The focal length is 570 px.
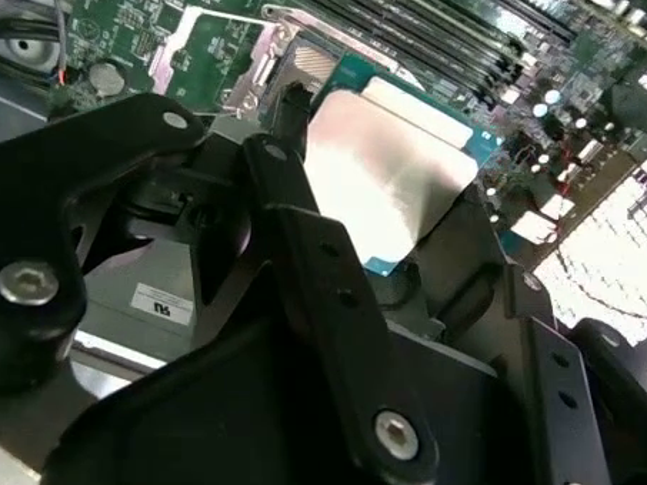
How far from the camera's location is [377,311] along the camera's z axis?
8.5 centimetres

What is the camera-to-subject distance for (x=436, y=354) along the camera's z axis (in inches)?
3.74

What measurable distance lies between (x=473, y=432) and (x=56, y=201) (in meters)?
0.068

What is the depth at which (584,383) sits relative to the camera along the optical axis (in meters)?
0.097

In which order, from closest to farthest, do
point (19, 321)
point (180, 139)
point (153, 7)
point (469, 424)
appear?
1. point (19, 321)
2. point (469, 424)
3. point (180, 139)
4. point (153, 7)

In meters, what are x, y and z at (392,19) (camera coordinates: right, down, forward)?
(0.036, -0.119, 0.293)

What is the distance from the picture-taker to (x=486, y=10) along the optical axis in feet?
0.953

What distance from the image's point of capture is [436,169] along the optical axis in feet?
0.485

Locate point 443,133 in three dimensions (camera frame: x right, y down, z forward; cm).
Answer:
(3.1, -2.9, 14.6)

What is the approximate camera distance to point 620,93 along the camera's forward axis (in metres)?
0.318

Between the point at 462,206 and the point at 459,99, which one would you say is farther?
the point at 459,99

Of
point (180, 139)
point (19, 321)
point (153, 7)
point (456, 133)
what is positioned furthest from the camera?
point (153, 7)

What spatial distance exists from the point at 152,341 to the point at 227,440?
19.1 cm

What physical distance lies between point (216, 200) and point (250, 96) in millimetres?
222

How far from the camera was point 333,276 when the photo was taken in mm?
87

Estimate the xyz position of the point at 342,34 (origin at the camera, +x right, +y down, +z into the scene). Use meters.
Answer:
(0.010, -0.113, 0.300)

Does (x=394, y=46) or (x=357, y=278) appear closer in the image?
(x=357, y=278)

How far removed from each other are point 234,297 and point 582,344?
0.234 feet

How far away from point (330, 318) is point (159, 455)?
2.8cm

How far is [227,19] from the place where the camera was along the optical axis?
299 mm

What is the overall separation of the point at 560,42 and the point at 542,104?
3.6 centimetres

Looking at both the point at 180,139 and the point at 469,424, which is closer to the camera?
the point at 469,424

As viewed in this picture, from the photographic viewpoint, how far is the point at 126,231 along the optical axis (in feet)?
0.345
